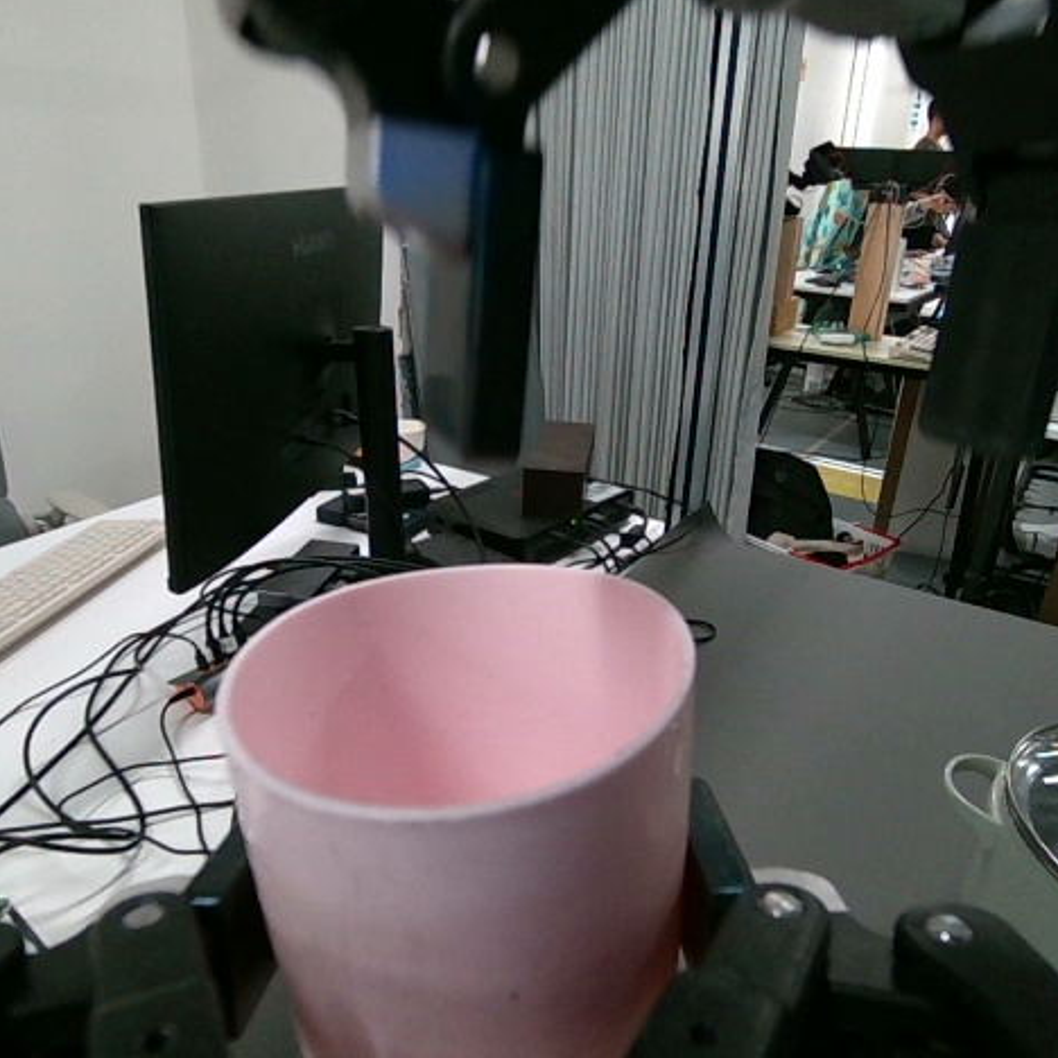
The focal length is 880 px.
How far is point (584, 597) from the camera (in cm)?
14.1
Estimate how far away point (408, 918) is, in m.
0.098
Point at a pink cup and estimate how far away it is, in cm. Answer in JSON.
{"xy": [460, 740], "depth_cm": 15.0}
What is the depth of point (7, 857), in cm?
65.6
